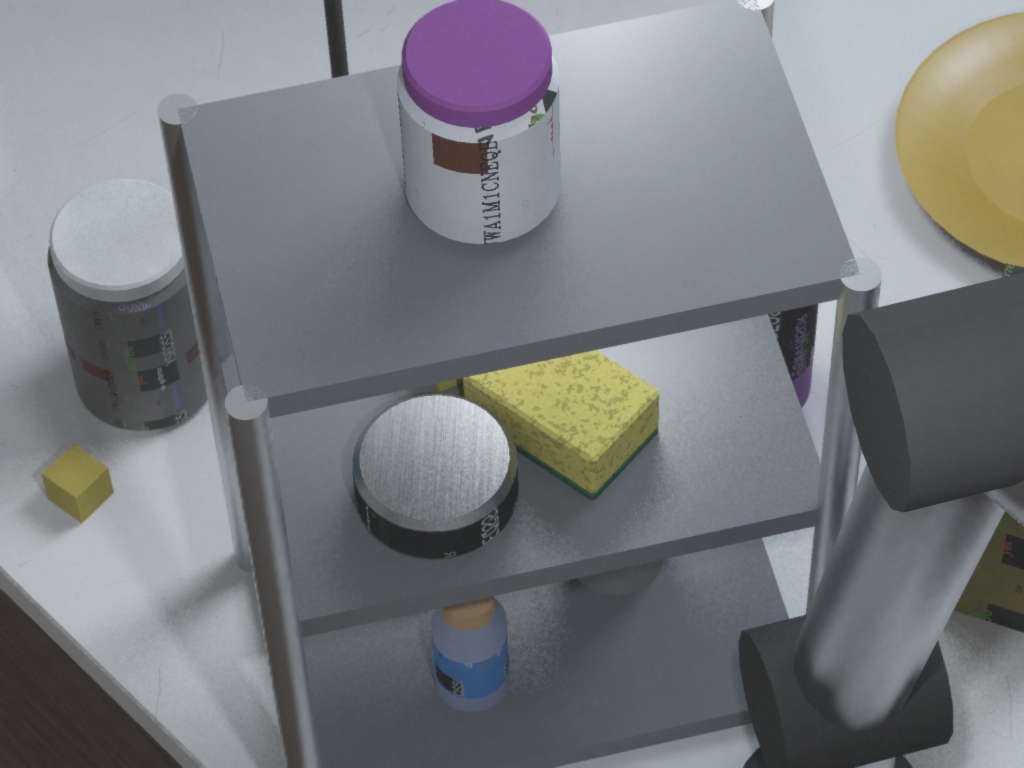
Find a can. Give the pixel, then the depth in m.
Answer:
[435, 476], 1.661 m

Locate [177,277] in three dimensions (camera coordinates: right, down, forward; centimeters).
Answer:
(-19.4, -6.2, 188.8)

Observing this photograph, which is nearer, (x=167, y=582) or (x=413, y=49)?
(x=413, y=49)

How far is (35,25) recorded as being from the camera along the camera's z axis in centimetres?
217.6

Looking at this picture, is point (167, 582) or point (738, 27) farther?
point (167, 582)

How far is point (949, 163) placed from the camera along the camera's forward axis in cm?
208.0

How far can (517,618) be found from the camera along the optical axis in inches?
74.18

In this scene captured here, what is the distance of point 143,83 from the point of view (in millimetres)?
2145

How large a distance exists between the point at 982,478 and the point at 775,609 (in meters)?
0.613

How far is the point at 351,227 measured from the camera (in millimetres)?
1547

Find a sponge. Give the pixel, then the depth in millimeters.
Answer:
(573, 415), 1676 millimeters

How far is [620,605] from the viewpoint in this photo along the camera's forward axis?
1.888m

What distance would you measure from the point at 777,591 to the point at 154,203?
42.8cm

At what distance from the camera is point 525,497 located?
1.694m

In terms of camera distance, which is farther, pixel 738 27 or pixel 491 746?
pixel 491 746

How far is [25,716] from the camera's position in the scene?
2653 mm

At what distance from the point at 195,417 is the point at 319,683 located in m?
0.215

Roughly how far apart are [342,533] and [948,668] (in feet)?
1.314

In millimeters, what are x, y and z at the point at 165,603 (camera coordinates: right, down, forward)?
(-204, 129, 1915)
